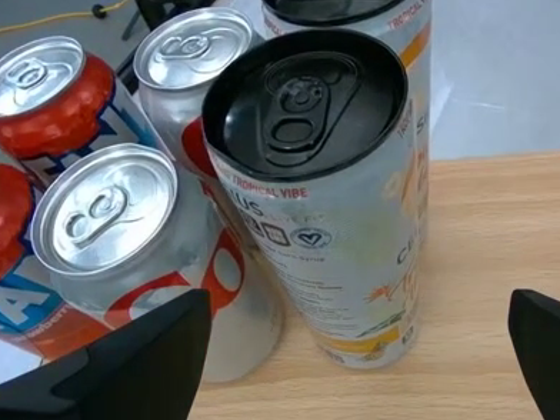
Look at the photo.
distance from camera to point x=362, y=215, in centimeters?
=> 11.7 centimeters.
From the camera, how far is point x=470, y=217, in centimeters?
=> 25.5 centimeters.
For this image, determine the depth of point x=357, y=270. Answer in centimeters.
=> 13.8 centimeters.
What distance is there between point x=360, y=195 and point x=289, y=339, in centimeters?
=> 15.0 centimeters.
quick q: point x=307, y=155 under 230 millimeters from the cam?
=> Yes.
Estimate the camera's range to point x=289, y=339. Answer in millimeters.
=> 242 millimeters.
